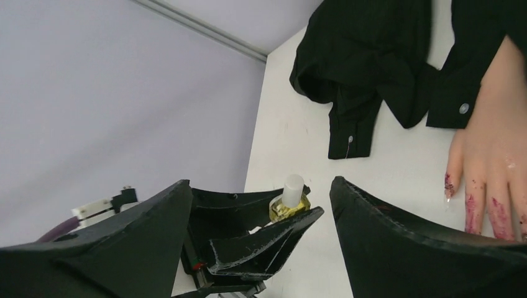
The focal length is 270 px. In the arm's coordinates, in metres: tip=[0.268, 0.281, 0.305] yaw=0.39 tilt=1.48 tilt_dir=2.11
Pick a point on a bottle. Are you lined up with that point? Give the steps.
Bottle: at (291, 203)
Spot straight below the gripper: (494, 238)
Offset right in the picture ≈ -0.060 m
Offset up in the picture ≈ 0.018 m
Picture right, in the arm's axes = (cos(yaw), sin(yaw)) = (cos(0.39), sin(0.39)) = (0.925, 0.380)
Picture up, in the arm's axes = (-sin(yaw), cos(yaw)) = (-0.380, 0.925)
Move = offset right × picture right + offset up × picture up = -0.060 × (0.925, 0.380) + 0.018 × (-0.380, 0.925) = (-0.062, -0.006) m
Target = tip + move = (0.268, 0.281) + (-0.062, -0.006) = (0.206, 0.275) m
Length of the move = √((-0.062)² + (-0.006)²) = 0.062 m
Lined up (within 0.02 m)? 0.062 ≥ 0.02, so no
